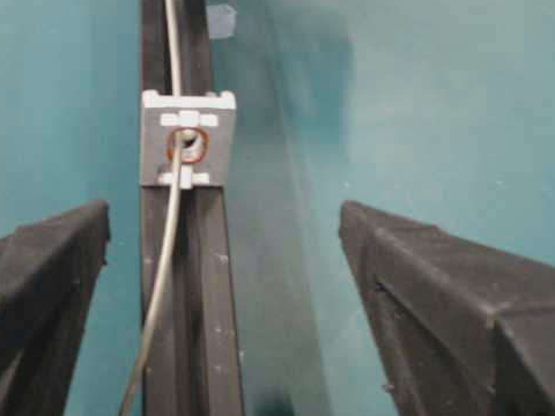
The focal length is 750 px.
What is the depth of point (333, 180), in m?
0.229
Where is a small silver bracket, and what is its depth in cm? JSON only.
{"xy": [205, 118], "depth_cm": 15.7}
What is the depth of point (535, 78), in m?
0.265
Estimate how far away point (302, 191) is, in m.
0.225
